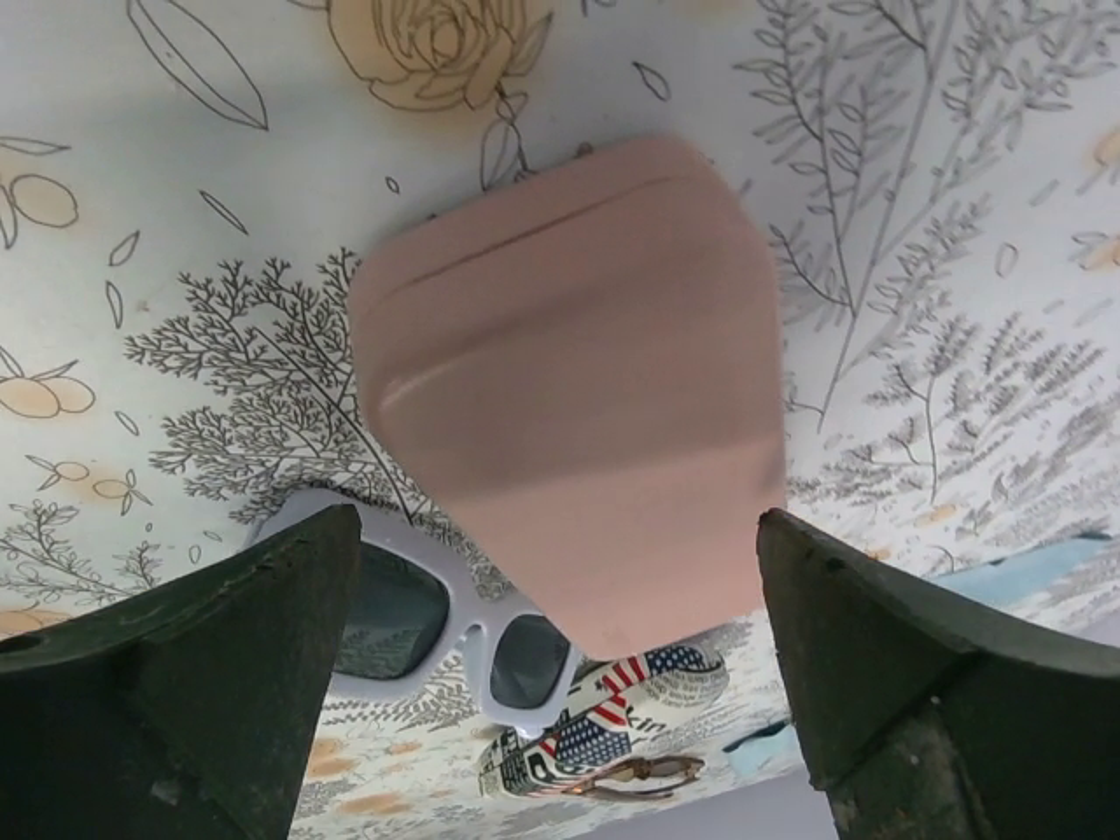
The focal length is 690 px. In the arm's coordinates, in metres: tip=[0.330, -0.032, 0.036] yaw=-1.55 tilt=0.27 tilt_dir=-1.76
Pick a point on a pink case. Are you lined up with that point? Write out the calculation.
Pink case: pixel (569, 345)
Spot straight below the gripper: (553, 514)
Gap right in the picture ≈ 0.001 m
Gap up in the picture ≈ 0.058 m
Picture right, in the arm's axes = (cos(yaw), sin(yaw)) = (cos(-1.55), sin(-1.55)) = (0.021, -1.000)
Picture up, in the arm's axes = (-sin(yaw), cos(yaw)) = (1.000, 0.021)
Move = gap right × picture right + gap up × picture up = 0.001 × (0.021, -1.000) + 0.058 × (1.000, 0.021) = (0.058, 0.000) m
New position = tip + move = (0.330, -0.032) + (0.058, 0.000) = (0.388, -0.032) m
Distance to move = √(0.058² + 0.000²) = 0.058 m
Lined up (within 0.02 m)? 0.058 ≥ 0.02, so no
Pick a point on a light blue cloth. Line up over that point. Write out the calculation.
Light blue cloth: pixel (1005, 581)
Spot straight below the gripper: (553, 514)
Gap right in the picture ≈ 0.259 m
Gap up in the picture ≈ -0.210 m
Picture right, in the arm's axes = (cos(yaw), sin(yaw)) = (cos(-1.55), sin(-1.55)) = (0.021, -1.000)
Picture up, in the arm's axes = (-sin(yaw), cos(yaw)) = (1.000, 0.021)
Move = gap right × picture right + gap up × picture up = 0.259 × (0.021, -1.000) + (-0.210) × (1.000, 0.021) = (-0.205, -0.263) m
New position = tip + move = (0.330, -0.032) + (-0.205, -0.263) = (0.125, -0.295) m
Distance to move = √((-0.205)² + (-0.263)²) = 0.333 m
Already lined up (within 0.02 m)? 0.333 ≥ 0.02, so no
